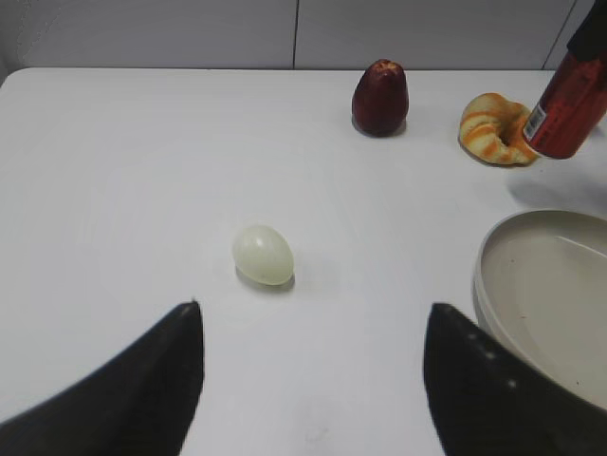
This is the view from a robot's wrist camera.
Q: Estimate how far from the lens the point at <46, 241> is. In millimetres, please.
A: approx. 413 millimetres
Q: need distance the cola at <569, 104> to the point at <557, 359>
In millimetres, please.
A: approx. 210 millimetres
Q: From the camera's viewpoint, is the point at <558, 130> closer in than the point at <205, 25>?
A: yes
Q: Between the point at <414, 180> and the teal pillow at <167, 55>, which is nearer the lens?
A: I can't spot any teal pillow.
